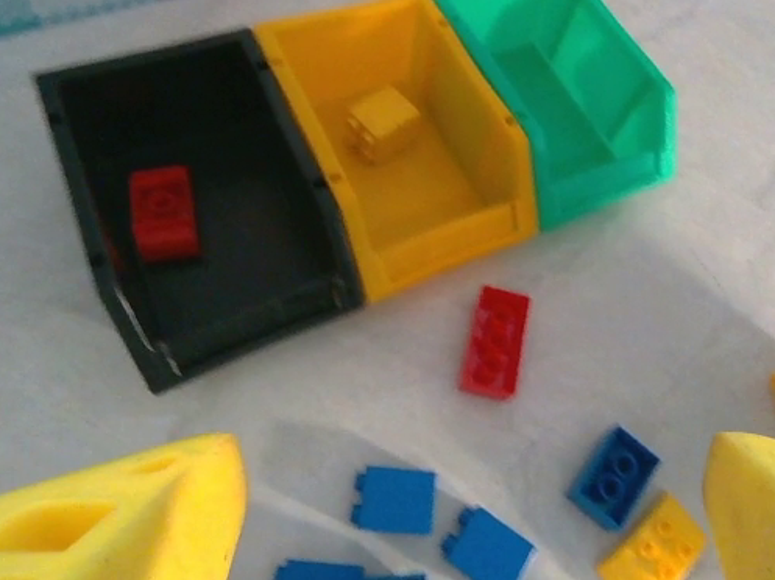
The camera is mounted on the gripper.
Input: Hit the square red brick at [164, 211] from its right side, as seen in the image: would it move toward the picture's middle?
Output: no
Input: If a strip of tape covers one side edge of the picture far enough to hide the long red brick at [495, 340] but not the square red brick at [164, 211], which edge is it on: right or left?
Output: right
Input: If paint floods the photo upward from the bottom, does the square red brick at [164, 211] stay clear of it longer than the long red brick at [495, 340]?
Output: yes
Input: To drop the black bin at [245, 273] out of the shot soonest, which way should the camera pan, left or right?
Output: right
